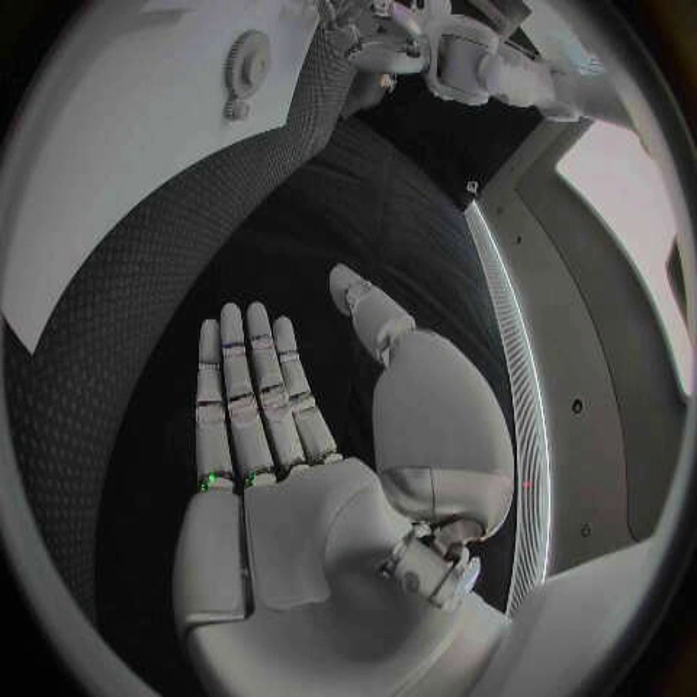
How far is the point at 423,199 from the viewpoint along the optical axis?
1.666 m

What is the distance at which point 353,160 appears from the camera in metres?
1.350

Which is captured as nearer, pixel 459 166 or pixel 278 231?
pixel 278 231

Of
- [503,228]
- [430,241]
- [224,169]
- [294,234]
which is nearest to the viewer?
[224,169]

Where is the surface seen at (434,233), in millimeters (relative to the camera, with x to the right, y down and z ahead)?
(771, -782, 1438)

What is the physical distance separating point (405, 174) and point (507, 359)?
1.799 meters

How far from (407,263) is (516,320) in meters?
1.318

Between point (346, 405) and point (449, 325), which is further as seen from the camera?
point (449, 325)

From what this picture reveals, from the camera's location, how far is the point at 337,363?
636 mm

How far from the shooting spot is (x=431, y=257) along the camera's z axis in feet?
4.021

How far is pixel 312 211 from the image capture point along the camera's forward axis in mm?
876

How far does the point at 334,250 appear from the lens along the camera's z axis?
2.729 ft

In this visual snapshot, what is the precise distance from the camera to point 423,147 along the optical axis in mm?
2020

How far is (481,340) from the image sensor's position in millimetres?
1137

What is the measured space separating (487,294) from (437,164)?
1704 mm

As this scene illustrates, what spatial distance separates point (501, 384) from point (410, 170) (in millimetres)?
2131

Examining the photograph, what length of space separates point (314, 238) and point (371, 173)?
1023 mm

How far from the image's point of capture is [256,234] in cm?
68.1

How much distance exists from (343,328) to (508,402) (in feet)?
4.146

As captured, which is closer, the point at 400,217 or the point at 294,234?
the point at 294,234

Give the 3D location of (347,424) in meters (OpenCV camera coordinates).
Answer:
(0.015, 0.181, 0.572)

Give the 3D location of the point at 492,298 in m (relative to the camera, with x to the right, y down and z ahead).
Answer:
(1.538, -0.419, 1.647)

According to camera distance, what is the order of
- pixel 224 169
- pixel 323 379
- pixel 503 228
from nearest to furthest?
pixel 224 169
pixel 323 379
pixel 503 228
